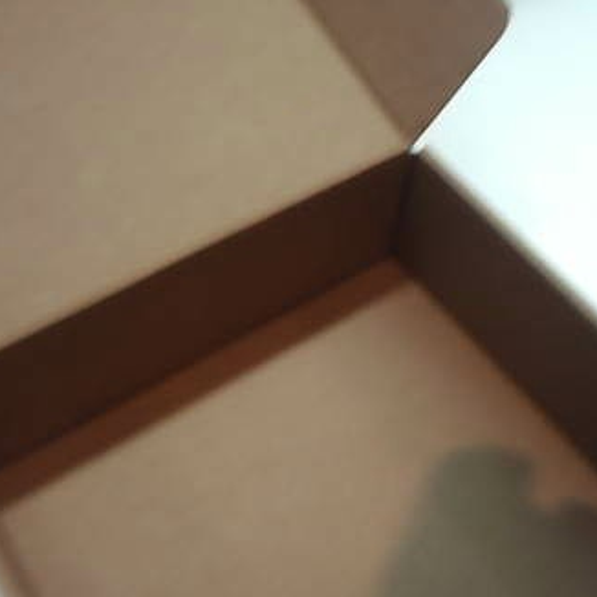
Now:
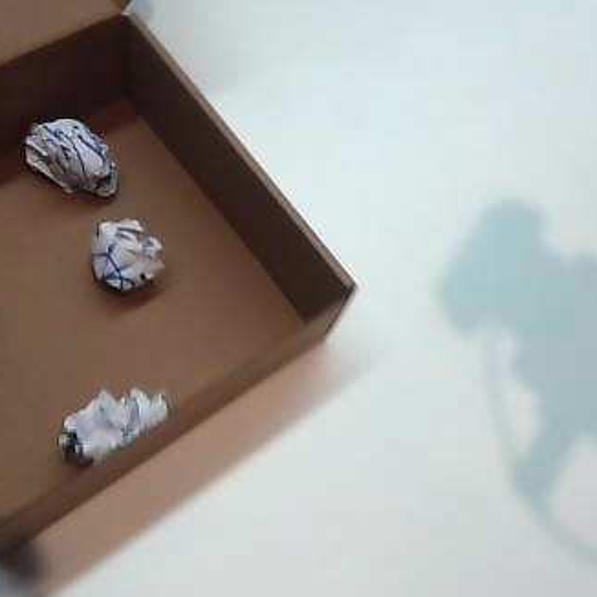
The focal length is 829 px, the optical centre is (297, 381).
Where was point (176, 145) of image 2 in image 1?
[463, 315]
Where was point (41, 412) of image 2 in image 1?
out of view
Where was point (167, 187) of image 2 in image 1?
[451, 370]
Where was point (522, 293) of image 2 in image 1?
out of view
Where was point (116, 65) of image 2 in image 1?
[387, 217]
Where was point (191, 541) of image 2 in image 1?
out of view
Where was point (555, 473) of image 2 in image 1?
out of view
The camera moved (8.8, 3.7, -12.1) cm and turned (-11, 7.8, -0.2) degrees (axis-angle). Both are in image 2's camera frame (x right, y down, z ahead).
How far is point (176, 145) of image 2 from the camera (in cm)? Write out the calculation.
Match in image 1: (463, 315)
Lens distortion: small
Corrected for the turn = (463, 315) rotated by (11, -7.8, 0.2) degrees = (352, 153)
Disparity in x = 352 - 176 = 176 px
Pixels from centre = 352 - 297 = 55 px
Depth = (focal length * move right - pixels from centre * move ahead) / disparity = (829 * 8.8 - 55 * (-12.1)) / 176 = (7295.2 - (-665.5)) / 176 = 7960.7 / 176 = 45.2 cm
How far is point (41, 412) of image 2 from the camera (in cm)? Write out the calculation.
Match in image 1: out of view, so can't triangulate
Depth by eye: about 40.8 cm
